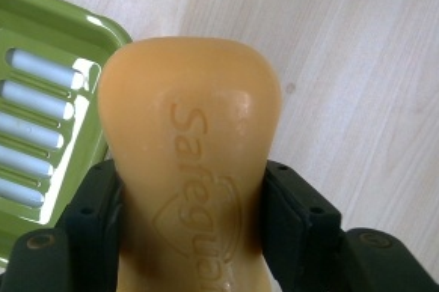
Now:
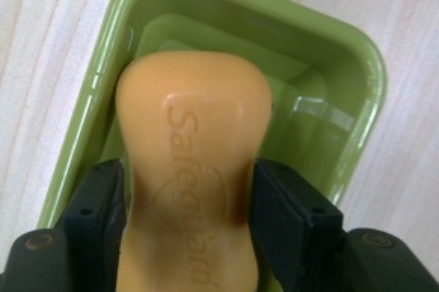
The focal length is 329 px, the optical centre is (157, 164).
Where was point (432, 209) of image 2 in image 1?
hidden
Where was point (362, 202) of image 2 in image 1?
hidden
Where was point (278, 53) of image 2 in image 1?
[80, 38]
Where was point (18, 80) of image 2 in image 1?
out of view
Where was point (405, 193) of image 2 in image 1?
hidden
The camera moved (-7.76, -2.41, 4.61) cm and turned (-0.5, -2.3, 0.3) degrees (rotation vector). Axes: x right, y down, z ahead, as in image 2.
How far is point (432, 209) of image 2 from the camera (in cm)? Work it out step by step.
Match in image 1: hidden, so can't triangulate
Estimated depth ≈ 14.6 cm
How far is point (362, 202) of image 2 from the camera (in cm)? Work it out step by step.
Match in image 1: hidden, so can't triangulate
Estimated depth ≈ 14.5 cm
